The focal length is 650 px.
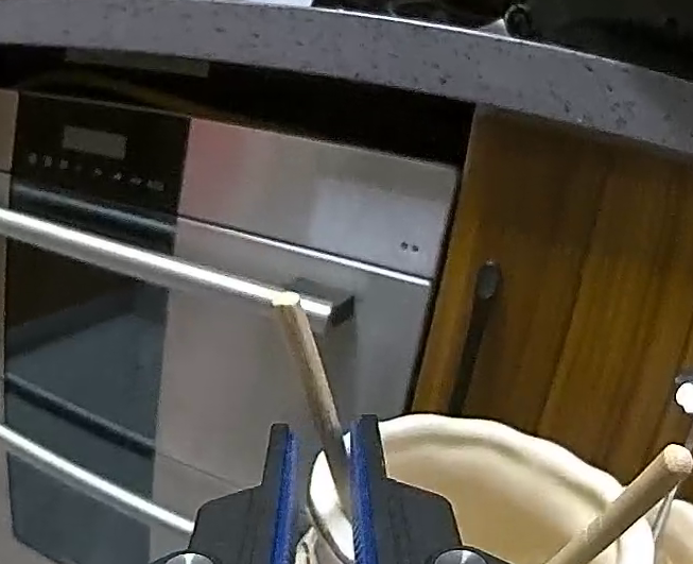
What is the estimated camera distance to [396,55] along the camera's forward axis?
1.245 feet

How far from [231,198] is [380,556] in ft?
1.324

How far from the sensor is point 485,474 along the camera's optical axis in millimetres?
175

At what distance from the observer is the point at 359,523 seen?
0.090 m

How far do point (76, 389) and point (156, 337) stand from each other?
0.114 metres

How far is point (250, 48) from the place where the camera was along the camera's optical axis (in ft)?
1.337

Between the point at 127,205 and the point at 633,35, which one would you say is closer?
the point at 633,35

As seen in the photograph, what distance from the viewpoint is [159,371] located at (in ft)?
1.691

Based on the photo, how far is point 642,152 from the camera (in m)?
0.369

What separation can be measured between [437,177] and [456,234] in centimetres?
3.8

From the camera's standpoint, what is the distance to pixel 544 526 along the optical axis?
164 millimetres

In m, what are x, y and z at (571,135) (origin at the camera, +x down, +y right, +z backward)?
(-0.090, 0.140, -0.383)

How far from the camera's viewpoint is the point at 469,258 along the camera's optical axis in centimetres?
41.8

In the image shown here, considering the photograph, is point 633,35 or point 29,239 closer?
point 633,35

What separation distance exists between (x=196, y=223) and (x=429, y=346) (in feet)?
0.631

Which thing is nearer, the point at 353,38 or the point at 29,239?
the point at 353,38

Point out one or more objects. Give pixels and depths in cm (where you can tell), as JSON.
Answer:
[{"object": "oven", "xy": [157, 280], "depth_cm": 44.5}, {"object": "wooden chopstick", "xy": [309, 366]}, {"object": "grey counter", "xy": [327, 36], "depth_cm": 39.0}]

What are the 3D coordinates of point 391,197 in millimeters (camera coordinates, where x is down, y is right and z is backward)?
(-56, 29, -426)
